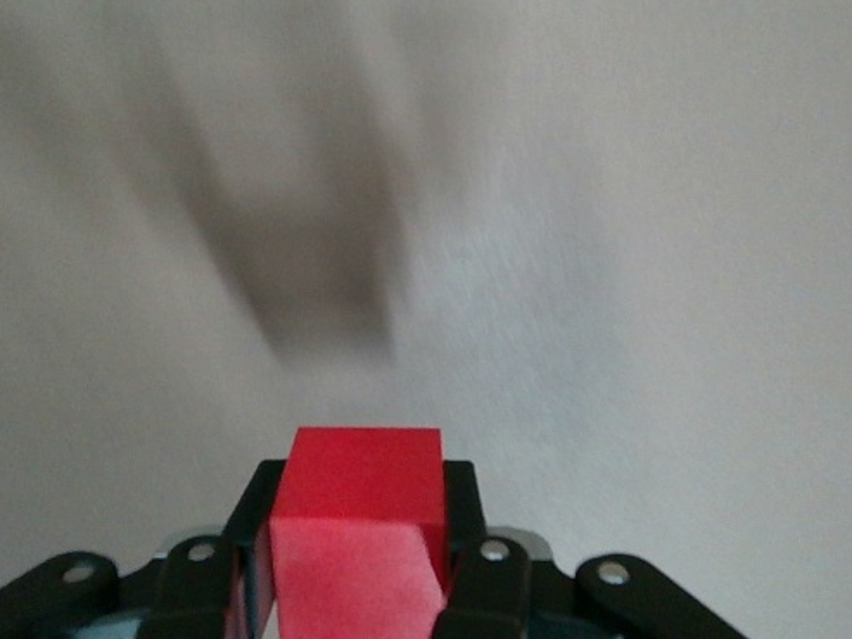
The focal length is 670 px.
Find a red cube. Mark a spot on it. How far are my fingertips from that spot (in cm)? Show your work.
Where the fingertips would meet: at (365, 528), depth: about 16.4 cm
Red cube: at (358, 513), depth: about 12.5 cm
Forward = object depth - fingertip depth = 12.5 - 16.4 = -3.9 cm
Right of the fingertips: about 0.1 cm
Down from the fingertips: about -1.8 cm
Total distance = sqrt(forward^2 + right^2 + down^2) = sqrt((-3.9)^2 + 0.1^2 + (-1.8)^2) = 4.3 cm
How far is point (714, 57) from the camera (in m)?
0.158
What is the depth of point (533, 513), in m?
0.213
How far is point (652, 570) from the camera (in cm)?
11.0
